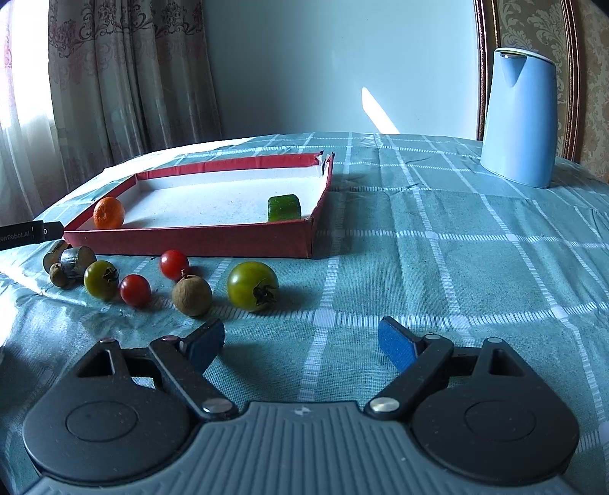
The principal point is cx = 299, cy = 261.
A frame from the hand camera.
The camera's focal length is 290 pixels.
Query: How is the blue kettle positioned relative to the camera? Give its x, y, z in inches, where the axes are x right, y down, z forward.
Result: [13.7, -7.9, 12.4]
